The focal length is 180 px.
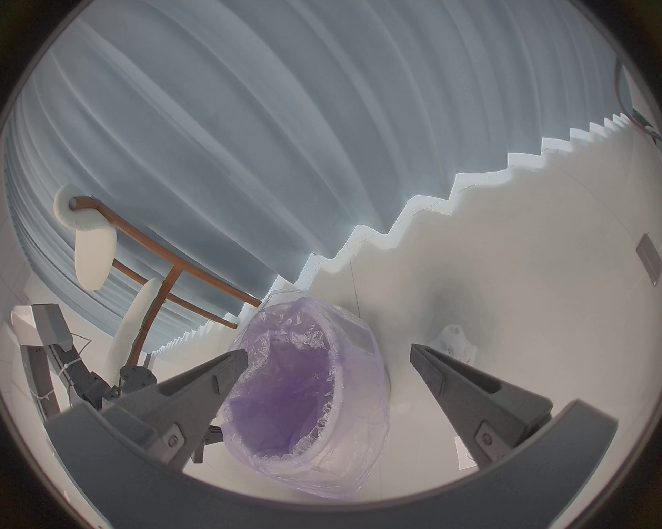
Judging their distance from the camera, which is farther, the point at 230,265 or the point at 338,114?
the point at 230,265

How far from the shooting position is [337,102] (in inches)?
11.90

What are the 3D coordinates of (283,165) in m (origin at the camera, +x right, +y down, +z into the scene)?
(-0.117, -0.250, 0.407)

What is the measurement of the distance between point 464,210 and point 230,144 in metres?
0.633

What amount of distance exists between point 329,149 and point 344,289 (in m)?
0.383

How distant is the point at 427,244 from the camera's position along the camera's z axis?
457mm

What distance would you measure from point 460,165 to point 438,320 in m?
0.479

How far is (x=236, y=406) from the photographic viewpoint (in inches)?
8.06

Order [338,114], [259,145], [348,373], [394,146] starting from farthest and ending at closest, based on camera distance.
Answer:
1. [394,146]
2. [259,145]
3. [338,114]
4. [348,373]

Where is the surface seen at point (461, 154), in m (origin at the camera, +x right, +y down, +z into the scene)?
(0.395, -0.334, 0.410)

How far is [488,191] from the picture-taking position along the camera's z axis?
409mm

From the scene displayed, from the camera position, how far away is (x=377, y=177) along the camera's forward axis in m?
0.426

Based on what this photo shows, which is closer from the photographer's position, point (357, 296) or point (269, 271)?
point (357, 296)

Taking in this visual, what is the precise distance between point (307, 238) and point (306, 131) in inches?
11.68

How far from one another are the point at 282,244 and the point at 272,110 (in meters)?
0.406

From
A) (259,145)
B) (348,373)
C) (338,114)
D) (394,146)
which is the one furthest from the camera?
(394,146)

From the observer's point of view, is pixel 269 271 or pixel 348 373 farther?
pixel 269 271

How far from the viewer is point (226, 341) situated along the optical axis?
2.548 ft

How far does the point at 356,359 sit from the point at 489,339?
0.948 feet

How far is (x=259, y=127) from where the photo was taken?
0.340 meters

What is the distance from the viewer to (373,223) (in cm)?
52.1

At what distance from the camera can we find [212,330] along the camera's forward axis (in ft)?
3.005

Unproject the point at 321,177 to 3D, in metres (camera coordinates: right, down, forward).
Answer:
(-0.026, -0.251, 0.482)
